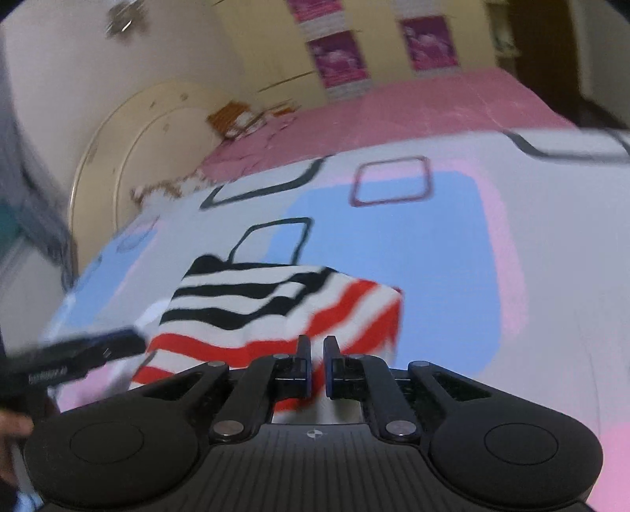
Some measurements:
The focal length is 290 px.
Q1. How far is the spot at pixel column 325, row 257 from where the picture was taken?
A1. around 31.0 cm

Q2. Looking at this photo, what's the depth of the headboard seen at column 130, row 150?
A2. around 114.1 cm

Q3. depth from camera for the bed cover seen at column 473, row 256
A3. around 23.3 cm

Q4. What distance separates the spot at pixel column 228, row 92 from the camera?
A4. around 186.9 cm

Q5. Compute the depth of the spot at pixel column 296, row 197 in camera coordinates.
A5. around 41.7 cm

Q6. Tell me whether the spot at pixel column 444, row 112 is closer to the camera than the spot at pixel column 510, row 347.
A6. no

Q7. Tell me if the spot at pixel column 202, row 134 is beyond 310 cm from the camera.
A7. no

